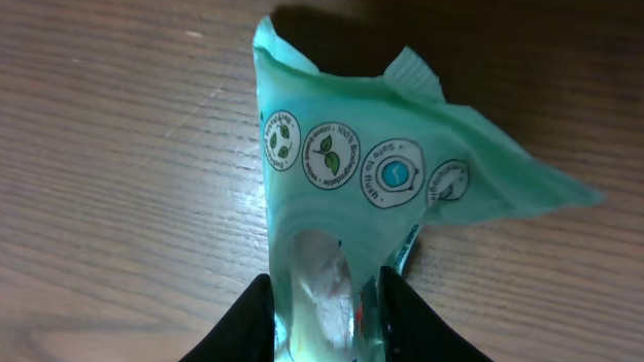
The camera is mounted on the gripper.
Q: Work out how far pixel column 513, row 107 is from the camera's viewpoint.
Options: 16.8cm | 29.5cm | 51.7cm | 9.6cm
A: 9.6cm
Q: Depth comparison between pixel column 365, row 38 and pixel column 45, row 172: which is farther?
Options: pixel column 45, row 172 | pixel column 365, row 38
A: pixel column 45, row 172
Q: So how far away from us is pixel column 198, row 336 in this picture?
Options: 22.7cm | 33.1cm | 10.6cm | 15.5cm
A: 15.5cm
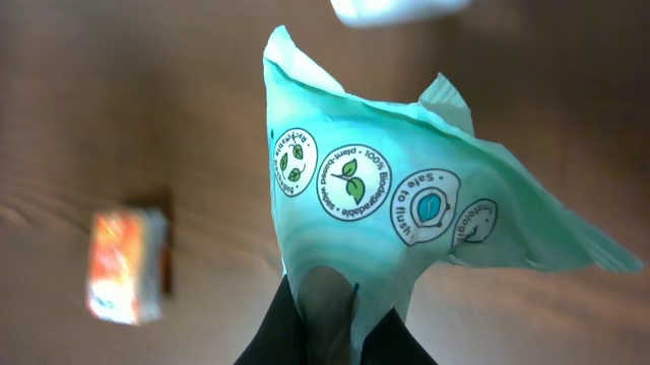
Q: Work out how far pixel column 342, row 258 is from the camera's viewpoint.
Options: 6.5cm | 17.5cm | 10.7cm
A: 6.5cm
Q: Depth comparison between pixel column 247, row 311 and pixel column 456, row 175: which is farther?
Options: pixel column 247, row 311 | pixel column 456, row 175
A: pixel column 247, row 311
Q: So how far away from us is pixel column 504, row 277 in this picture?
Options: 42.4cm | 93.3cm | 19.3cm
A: 19.3cm
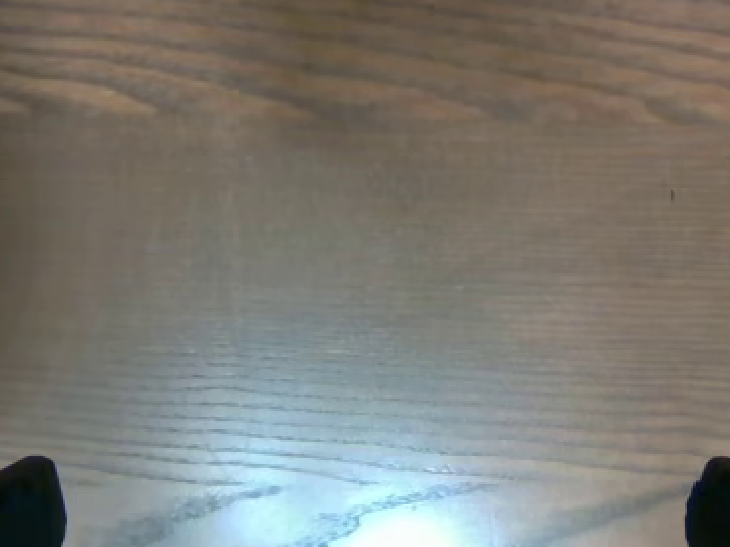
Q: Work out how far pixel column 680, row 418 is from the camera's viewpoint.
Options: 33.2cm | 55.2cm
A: 33.2cm
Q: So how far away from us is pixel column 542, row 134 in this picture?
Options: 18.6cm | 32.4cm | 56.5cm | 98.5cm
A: 32.4cm
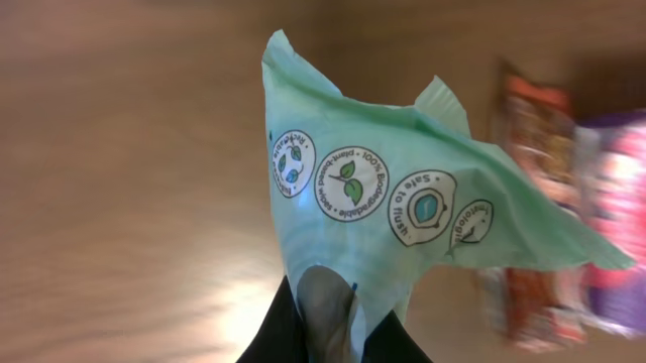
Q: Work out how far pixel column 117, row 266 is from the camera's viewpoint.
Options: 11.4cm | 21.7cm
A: 21.7cm
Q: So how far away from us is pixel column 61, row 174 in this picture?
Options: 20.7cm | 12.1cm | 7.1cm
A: 20.7cm
